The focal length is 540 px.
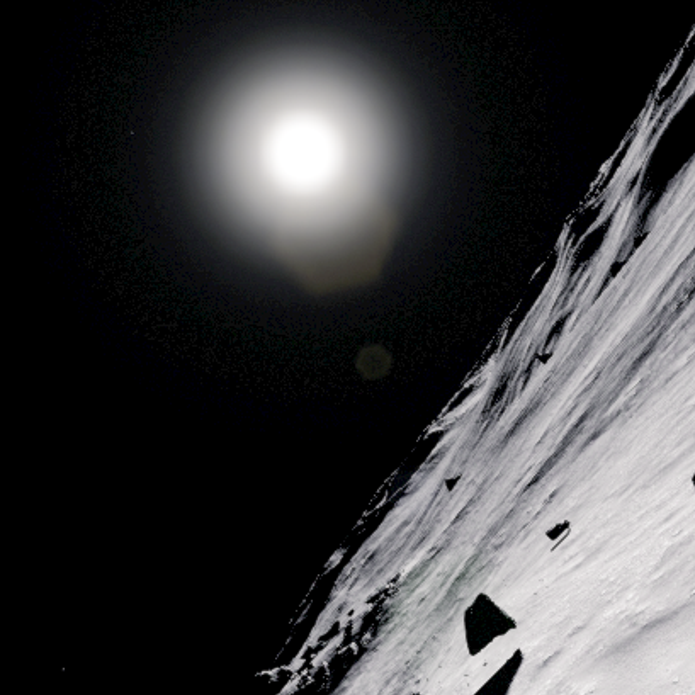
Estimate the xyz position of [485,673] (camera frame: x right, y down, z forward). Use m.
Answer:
(1.79, 4.22, 6.40)

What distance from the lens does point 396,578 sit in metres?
44.1

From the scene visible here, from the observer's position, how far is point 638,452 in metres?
11.0

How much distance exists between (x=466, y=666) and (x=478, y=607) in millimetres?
2512

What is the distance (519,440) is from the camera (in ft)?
122

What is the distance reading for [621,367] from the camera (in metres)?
21.4

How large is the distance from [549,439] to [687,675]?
2503 centimetres

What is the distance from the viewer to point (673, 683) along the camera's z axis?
2753mm

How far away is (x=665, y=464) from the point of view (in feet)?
29.0

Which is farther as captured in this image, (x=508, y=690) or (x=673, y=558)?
(x=508, y=690)

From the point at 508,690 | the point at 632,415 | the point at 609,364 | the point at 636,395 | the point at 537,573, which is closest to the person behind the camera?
the point at 508,690

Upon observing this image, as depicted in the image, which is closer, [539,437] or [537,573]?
[537,573]

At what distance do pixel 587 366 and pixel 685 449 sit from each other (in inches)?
907

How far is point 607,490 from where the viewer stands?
35.9 ft

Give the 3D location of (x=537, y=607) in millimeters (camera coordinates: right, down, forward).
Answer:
(2638, 3596, 6893)

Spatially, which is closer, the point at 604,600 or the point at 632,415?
the point at 604,600

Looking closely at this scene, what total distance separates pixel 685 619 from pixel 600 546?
4407 mm

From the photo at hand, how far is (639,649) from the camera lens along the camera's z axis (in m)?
3.43

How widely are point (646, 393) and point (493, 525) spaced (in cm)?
1228

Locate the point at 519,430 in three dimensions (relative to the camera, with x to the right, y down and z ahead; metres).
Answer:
(13.46, 6.62, 40.71)

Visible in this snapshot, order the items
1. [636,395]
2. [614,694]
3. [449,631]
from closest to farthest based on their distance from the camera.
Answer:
[614,694] < [636,395] < [449,631]

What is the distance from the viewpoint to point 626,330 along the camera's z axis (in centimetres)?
2567

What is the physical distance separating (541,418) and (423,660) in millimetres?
19245
